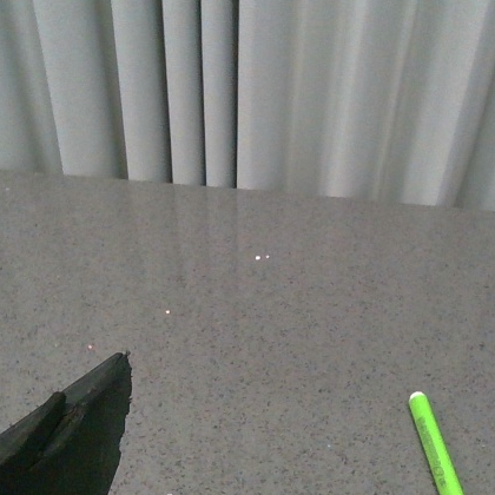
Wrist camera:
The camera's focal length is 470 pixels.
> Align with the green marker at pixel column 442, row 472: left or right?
right
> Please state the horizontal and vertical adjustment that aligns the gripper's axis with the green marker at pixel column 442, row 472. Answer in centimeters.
right 10.2; down 20.5
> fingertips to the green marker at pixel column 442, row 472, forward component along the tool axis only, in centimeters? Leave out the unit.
12.9
